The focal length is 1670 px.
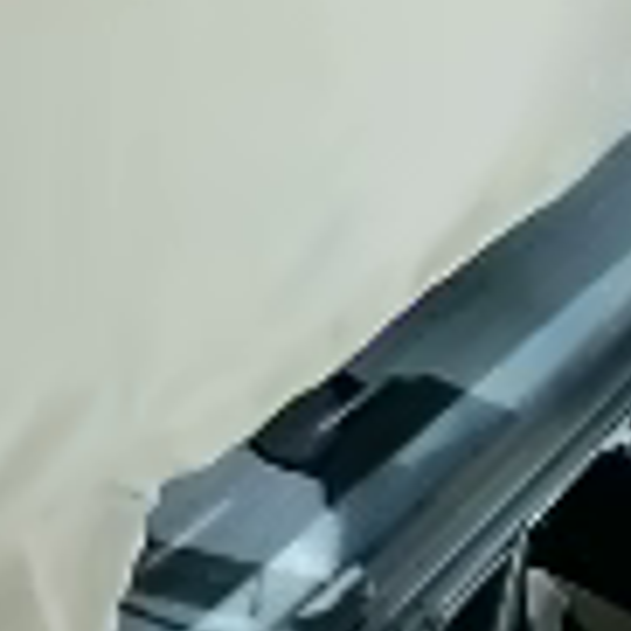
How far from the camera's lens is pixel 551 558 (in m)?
0.834

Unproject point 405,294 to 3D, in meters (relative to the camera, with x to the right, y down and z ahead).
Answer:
(0.032, -0.007, 0.595)

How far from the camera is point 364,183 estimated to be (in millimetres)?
528

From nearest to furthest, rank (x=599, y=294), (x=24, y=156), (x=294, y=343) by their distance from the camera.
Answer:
(x=24, y=156), (x=294, y=343), (x=599, y=294)

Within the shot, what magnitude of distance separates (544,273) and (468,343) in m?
0.073

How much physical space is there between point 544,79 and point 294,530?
0.629ft

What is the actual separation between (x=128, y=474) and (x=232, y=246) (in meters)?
0.070

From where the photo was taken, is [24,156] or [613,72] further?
[613,72]

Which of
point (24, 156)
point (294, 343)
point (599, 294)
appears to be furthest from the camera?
point (599, 294)

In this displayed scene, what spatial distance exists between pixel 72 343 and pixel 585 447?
48.3 cm

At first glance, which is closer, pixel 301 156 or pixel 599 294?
pixel 301 156

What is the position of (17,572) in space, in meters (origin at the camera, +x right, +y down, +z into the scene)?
(-0.075, 0.065, 0.415)

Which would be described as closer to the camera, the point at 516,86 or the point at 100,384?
the point at 100,384

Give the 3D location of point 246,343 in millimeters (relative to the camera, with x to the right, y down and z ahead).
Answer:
(-21, 8, 497)

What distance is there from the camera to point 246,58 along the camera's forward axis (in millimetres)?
436

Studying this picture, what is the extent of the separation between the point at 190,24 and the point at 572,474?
0.478 meters

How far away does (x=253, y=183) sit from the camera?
1.522 ft

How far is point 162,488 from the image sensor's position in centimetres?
50.5

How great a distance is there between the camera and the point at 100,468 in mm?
443

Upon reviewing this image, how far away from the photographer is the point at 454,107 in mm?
566

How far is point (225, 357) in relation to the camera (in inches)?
19.24

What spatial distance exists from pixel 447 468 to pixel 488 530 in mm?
62

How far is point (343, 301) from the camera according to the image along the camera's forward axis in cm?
54.8
